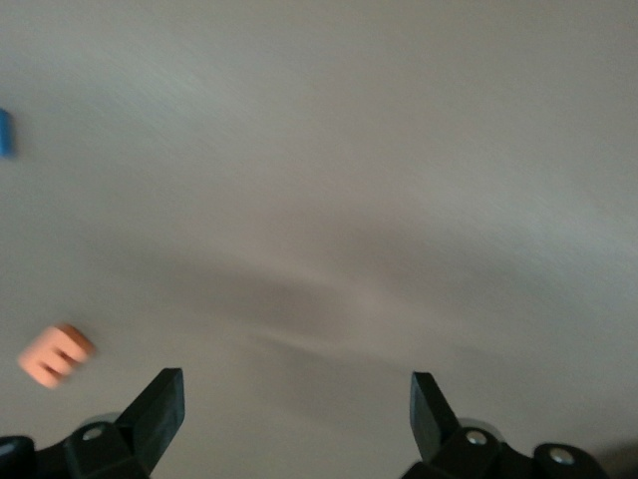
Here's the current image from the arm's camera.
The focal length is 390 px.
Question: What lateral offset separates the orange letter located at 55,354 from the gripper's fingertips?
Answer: left by 13.5 centimeters

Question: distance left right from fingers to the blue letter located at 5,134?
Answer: left by 14.9 centimeters

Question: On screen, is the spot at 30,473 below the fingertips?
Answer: yes

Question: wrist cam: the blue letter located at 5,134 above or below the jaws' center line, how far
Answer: up by 11.4 centimeters

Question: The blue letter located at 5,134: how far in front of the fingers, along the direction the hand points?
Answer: 3.8 centimeters

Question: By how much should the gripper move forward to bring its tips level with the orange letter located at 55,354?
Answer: 4.4 centimeters

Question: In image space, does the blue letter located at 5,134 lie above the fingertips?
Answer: yes

